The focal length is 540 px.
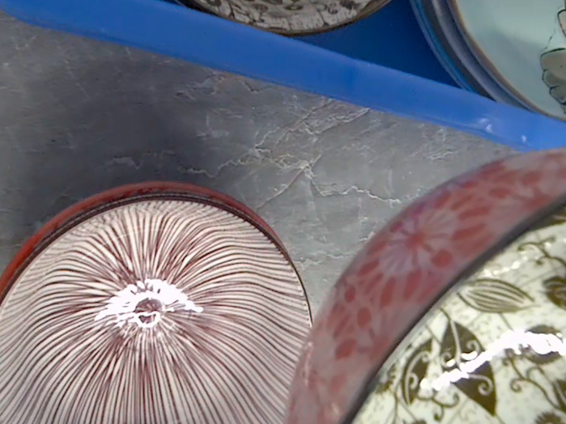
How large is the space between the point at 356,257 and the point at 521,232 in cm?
3.2

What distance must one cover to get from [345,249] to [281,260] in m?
0.095

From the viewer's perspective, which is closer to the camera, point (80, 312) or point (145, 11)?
point (145, 11)

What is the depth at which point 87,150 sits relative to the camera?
23.7 cm

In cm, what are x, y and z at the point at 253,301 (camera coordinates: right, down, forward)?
(-1.2, 3.3, 21.9)

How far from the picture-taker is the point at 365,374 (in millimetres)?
76

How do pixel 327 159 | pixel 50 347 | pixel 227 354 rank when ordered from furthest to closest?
pixel 327 159 → pixel 227 354 → pixel 50 347

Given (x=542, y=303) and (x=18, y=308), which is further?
(x=18, y=308)

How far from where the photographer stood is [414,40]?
271 mm

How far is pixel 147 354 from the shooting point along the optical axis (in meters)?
0.238

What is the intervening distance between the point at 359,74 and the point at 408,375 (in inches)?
3.22

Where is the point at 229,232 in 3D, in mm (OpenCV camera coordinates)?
(-20, 7, 205)

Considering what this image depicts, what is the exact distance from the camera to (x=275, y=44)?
0.504 ft

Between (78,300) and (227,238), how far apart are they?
66mm

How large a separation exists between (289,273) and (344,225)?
0.091 metres

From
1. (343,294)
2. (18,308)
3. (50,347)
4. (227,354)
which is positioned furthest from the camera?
(227,354)

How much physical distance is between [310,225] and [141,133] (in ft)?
0.310

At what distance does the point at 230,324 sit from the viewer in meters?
0.229

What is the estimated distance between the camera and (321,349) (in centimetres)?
9.0

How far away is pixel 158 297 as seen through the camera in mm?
235

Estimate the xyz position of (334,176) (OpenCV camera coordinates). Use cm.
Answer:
(2.6, -1.7, 27.9)

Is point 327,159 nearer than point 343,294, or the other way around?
point 343,294

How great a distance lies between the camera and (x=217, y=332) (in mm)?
234
